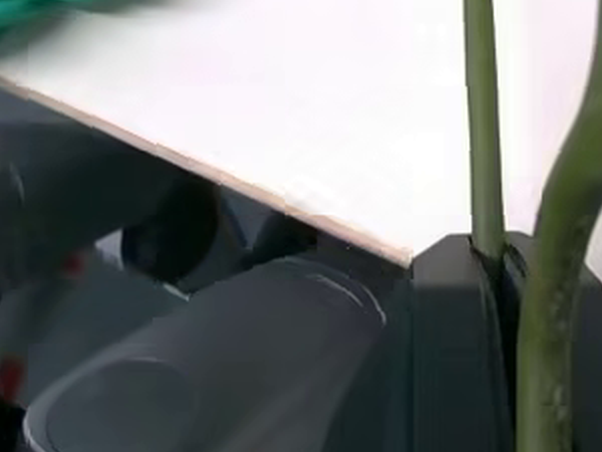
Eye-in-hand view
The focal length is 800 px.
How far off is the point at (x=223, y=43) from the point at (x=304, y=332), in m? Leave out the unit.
0.212
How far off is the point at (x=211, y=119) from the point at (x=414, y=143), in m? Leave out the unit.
0.046
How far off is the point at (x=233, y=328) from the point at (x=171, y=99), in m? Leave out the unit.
0.196
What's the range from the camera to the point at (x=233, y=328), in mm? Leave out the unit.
361
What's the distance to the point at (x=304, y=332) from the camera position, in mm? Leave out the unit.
366
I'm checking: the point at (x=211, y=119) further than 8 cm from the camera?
Yes
